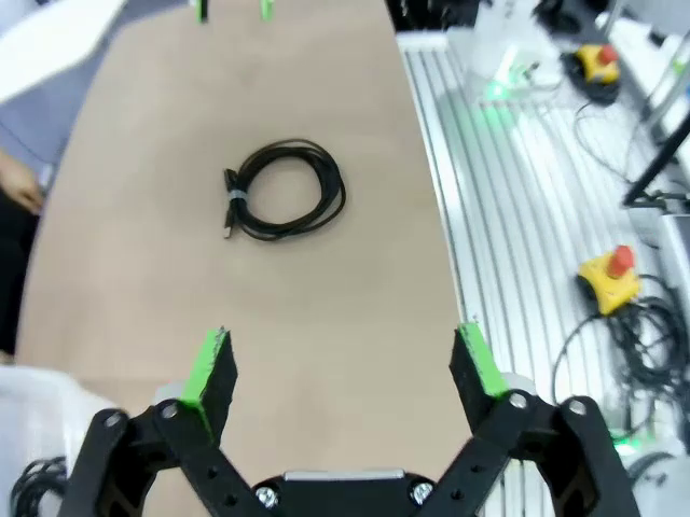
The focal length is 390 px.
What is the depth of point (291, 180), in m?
0.472
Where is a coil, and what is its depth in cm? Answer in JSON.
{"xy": [281, 204], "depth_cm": 45.9}
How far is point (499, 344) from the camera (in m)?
0.520
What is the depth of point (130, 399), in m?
0.382
